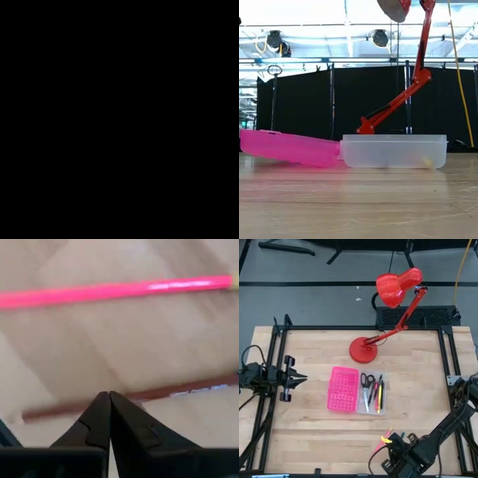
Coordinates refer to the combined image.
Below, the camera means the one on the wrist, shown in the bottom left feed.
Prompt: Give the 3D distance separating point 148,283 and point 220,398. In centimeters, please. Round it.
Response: 9 cm

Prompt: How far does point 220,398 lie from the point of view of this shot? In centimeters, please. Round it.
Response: 16 cm

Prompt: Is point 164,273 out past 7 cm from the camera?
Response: yes

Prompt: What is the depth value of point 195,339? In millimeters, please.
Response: 155 mm

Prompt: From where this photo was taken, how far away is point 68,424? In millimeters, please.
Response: 163 mm

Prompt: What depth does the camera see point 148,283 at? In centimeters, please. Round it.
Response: 15 cm

